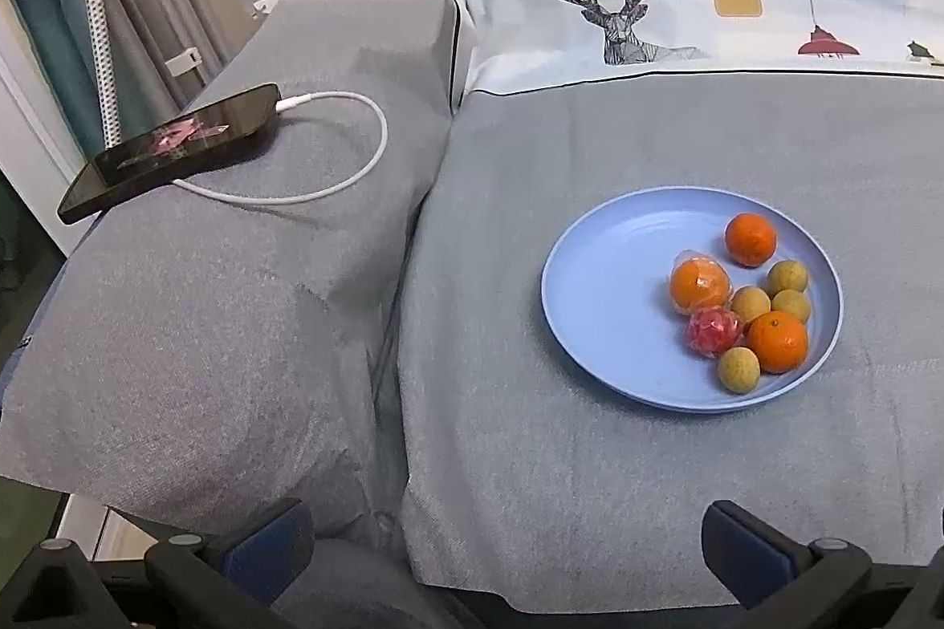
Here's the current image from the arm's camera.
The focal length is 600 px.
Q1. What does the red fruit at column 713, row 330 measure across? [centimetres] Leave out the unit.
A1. 3.3

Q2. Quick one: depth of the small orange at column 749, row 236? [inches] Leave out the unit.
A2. 14.9

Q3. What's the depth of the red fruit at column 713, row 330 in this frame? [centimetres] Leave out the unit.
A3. 33.9

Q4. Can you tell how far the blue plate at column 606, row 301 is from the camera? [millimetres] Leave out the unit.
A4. 392

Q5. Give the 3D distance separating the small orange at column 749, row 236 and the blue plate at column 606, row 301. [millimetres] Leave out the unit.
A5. 110

